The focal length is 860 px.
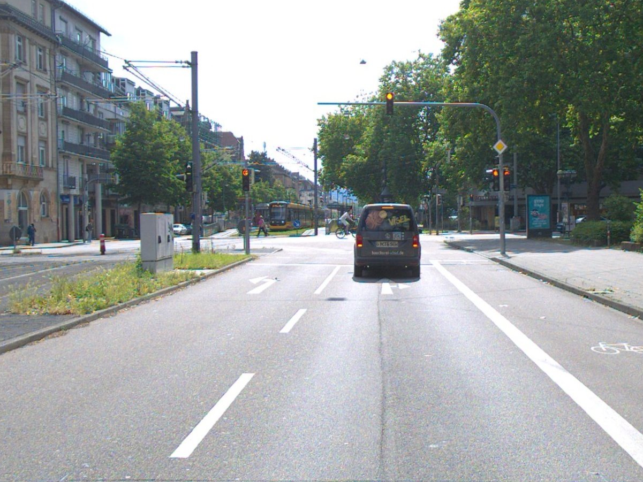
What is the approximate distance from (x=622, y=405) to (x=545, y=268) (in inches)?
648

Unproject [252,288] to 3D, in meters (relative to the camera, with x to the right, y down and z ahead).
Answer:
(-1.49, 0.98, 19.18)

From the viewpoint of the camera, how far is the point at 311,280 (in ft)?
70.4

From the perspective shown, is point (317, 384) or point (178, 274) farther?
point (178, 274)

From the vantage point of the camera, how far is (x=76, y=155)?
7746cm

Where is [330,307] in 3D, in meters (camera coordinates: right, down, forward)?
(0.16, 1.09, 14.89)

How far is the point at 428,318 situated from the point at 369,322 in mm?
1086

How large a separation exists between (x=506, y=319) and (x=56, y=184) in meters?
63.6

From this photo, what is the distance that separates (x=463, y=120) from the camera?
5274 centimetres

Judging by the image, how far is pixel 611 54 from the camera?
44.2 meters

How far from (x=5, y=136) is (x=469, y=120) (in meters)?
33.0

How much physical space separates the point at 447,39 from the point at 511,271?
31.2 metres

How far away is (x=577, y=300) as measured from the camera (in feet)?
51.9

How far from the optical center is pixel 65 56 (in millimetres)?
74377

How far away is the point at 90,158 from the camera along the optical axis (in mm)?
79021

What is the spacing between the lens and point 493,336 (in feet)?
36.7

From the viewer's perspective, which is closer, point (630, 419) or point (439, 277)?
point (630, 419)

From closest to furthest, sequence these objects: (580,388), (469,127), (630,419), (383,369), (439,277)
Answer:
(630,419), (580,388), (383,369), (439,277), (469,127)

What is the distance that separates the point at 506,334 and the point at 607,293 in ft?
17.4

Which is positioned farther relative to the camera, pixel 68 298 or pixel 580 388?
pixel 68 298

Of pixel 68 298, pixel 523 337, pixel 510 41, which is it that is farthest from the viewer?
pixel 510 41

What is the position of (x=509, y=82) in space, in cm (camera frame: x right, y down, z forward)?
(975, -786, 4405)

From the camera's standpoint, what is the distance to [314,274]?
2347cm
